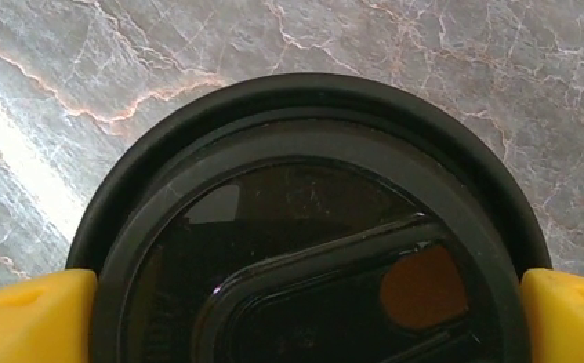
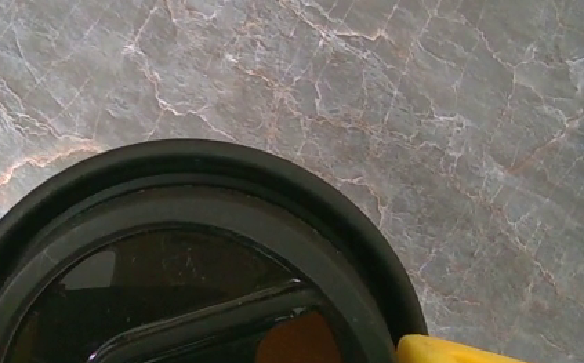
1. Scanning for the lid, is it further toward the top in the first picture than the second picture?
yes
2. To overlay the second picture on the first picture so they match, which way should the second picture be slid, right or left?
right
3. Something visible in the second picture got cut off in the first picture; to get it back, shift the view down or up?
up
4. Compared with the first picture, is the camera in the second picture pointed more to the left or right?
right
